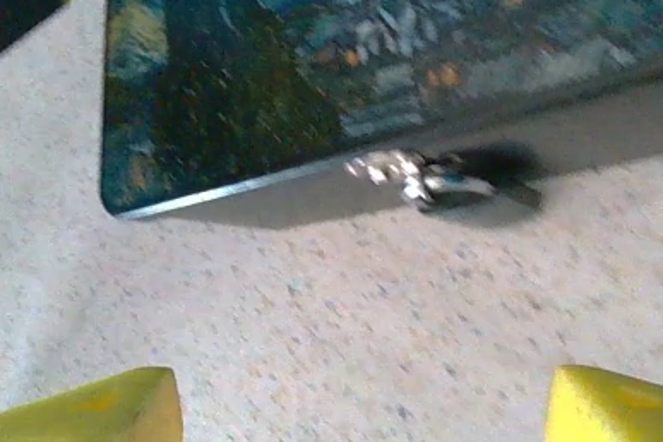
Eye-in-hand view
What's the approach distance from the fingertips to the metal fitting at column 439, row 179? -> Approximately 9.3 cm
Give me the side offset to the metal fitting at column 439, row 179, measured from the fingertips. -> Right 2.2 cm
